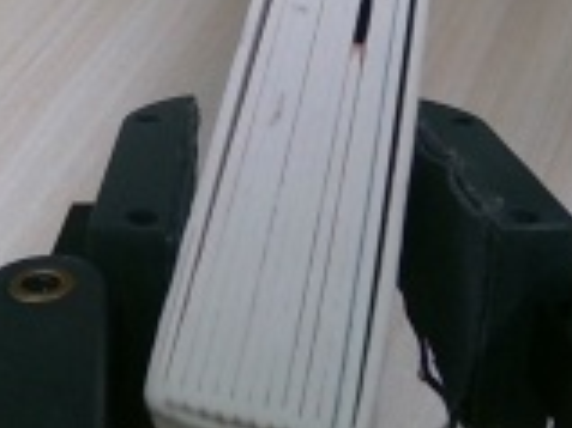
Depth estimate for the page block at (314, 196), please. Roughly is fine. -> ~80 millimetres
What distance separates pixel (545, 34) from the camera? Roughly is fine. -> ~244 millimetres
what depth is pixel (77, 70) at
Roughly is fine. -> ~222 millimetres
